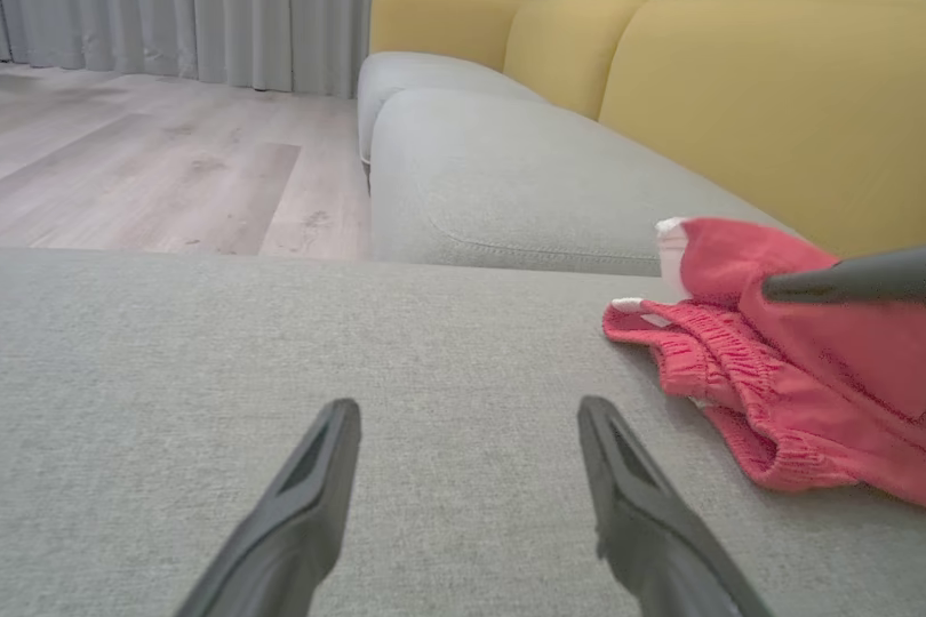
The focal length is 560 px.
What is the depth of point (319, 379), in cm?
25.1
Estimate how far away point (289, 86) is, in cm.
327.5
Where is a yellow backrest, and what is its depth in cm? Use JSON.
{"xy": [813, 93], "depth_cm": 82.2}
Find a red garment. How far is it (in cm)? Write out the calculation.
Pixel: (859, 393)
Edge pixels: (791, 491), (890, 304)
Span in the image = √((890 − 791)² + (491 − 304)²) = 212 px
Physical span ≈ 8.6 cm
Depth = focal length × physical span / span in the image = 560 × 8.6 / 212 = 22.7 cm
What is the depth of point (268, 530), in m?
0.073
